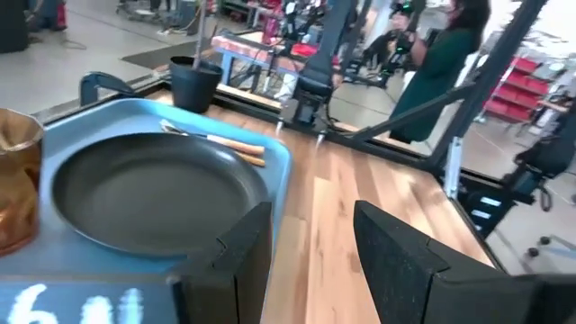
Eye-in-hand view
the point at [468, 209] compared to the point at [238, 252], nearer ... The point at [238, 252].
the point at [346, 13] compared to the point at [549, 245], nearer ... The point at [346, 13].
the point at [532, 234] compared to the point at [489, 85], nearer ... The point at [489, 85].
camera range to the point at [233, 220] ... 392 mm.
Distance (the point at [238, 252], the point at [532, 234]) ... 3682 mm.
